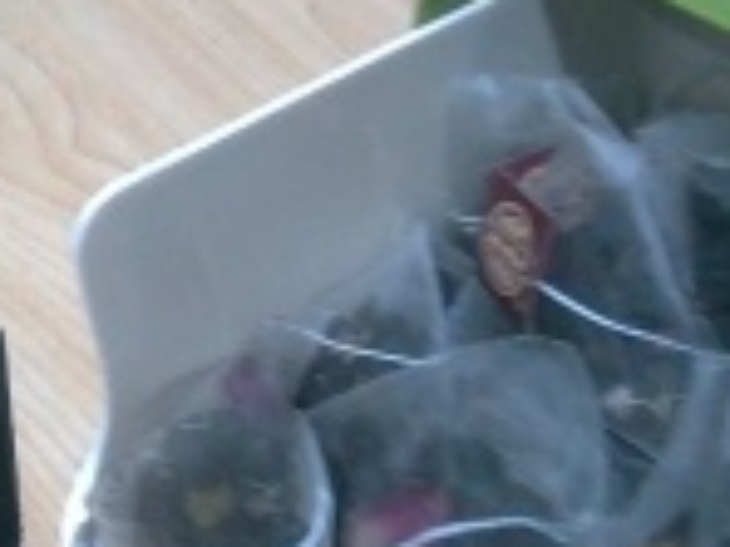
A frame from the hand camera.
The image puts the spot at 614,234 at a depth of 169 mm.
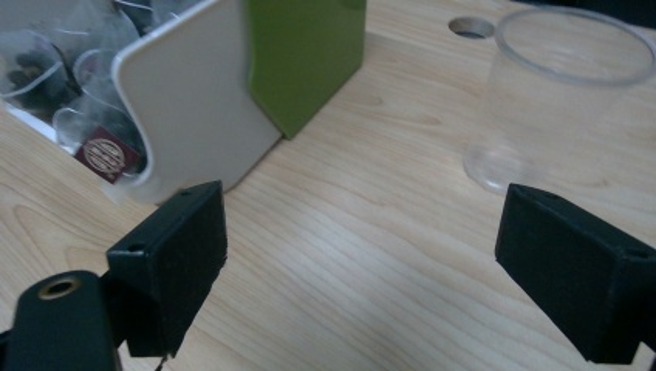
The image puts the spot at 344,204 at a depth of 218 mm.
